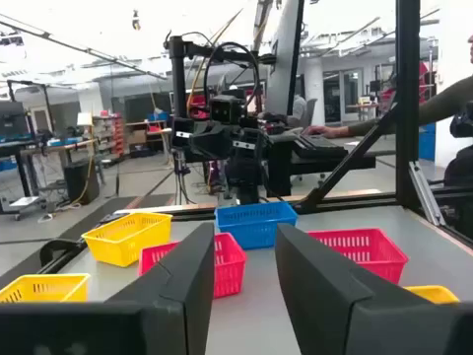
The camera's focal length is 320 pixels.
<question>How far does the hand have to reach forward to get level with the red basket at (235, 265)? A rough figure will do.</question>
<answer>Still 31 cm.</answer>
